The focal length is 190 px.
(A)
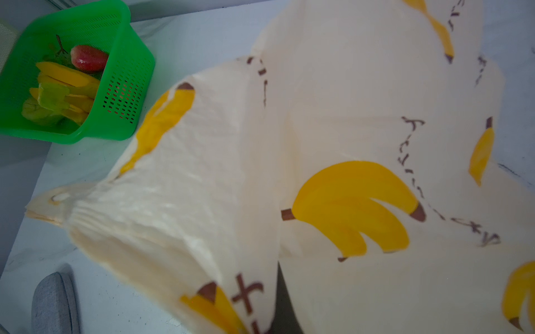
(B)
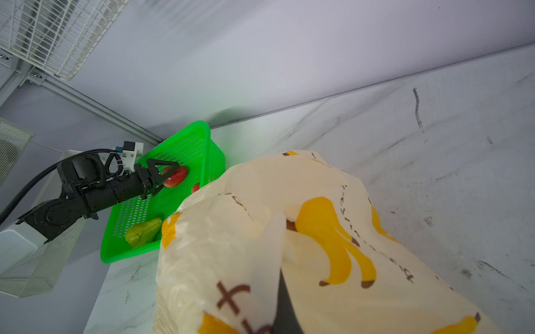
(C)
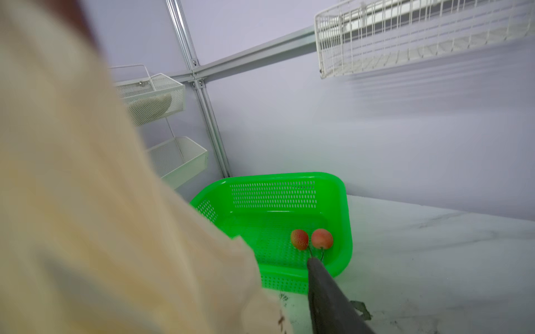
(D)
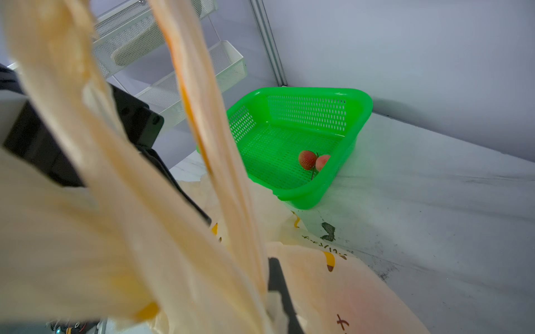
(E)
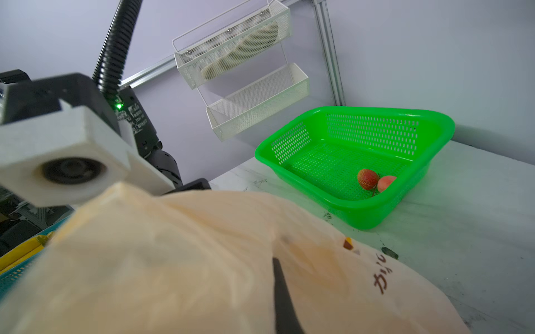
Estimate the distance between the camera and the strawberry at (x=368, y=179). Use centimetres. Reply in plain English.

I'd estimate 37.0 centimeters.

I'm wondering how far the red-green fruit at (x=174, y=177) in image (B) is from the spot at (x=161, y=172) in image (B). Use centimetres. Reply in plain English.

They're about 4.0 centimeters apart.

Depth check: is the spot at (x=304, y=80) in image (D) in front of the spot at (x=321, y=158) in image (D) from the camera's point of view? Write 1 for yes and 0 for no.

0

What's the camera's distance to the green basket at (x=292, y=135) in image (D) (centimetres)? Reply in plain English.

I'd say 50.7 centimeters.

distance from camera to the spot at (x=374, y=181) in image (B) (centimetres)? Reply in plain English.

Around 28.5 centimeters.

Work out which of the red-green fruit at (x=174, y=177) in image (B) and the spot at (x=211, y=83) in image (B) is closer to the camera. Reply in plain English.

Looks like the spot at (x=211, y=83) in image (B).

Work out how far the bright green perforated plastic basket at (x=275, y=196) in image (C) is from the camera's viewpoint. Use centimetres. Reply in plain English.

Around 51.1 centimeters.

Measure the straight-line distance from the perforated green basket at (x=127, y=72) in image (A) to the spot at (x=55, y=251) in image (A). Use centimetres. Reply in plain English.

About 38.4 centimeters.

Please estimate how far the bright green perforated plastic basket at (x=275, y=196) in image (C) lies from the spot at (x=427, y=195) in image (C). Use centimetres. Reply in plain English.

~35.9 centimeters

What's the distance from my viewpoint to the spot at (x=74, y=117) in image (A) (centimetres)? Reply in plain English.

About 37.1 centimeters from the camera.

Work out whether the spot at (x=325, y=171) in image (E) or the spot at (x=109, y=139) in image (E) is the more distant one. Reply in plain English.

I think the spot at (x=325, y=171) in image (E).

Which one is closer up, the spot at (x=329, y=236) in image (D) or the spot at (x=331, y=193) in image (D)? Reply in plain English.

Pretty sure it's the spot at (x=329, y=236) in image (D).

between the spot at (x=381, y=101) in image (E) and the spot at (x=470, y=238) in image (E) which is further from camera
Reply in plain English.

The spot at (x=381, y=101) in image (E) is further away.

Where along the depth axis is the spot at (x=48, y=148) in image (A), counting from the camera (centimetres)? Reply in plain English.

I'd estimate 48.7 centimeters.

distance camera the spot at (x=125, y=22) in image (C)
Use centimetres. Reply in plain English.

Its depth is about 49.3 centimeters.

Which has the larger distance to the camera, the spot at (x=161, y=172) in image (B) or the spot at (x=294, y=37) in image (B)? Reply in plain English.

It's the spot at (x=161, y=172) in image (B).

